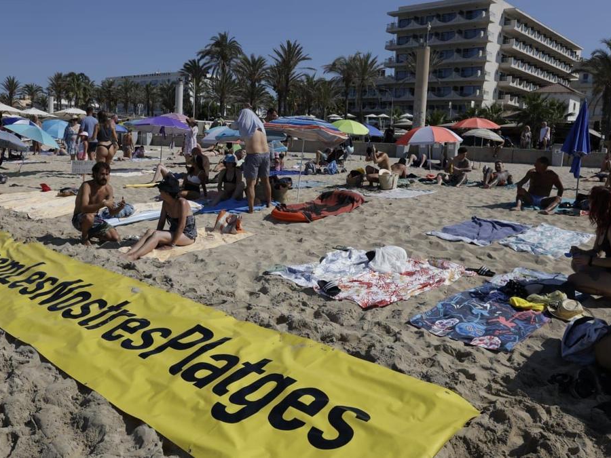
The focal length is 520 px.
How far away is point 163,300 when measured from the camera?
406 centimetres

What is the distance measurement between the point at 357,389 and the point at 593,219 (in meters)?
2.78

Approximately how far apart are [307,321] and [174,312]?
1.00 m

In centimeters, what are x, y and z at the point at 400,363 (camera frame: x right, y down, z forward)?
(58, 83, 323)

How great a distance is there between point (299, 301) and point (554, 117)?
116 feet

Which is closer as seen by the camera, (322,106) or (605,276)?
(605,276)

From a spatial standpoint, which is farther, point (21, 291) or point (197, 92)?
point (197, 92)

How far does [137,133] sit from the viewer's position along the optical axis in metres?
25.1

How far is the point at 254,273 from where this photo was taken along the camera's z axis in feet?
16.6

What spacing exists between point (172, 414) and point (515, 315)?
2.69m

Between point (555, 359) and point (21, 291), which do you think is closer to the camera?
point (555, 359)

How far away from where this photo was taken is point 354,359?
3.18 meters

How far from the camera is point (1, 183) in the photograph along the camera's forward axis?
10586 millimetres

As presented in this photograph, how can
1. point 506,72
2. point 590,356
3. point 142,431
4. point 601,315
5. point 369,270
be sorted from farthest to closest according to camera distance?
1. point 506,72
2. point 369,270
3. point 601,315
4. point 590,356
5. point 142,431

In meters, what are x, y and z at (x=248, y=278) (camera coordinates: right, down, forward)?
(-0.54, 0.47, 4.91)

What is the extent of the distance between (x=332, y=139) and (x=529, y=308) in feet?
17.5

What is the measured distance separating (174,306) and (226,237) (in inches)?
97.1

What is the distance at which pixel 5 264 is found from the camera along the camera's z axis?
496 cm

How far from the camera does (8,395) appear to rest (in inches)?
109

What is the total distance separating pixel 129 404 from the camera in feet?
8.89

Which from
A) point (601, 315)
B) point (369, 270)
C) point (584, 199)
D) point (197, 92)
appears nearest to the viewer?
point (601, 315)

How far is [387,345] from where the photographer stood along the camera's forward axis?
3459 mm

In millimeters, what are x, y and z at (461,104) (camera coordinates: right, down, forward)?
(16561, -13274, 55906)
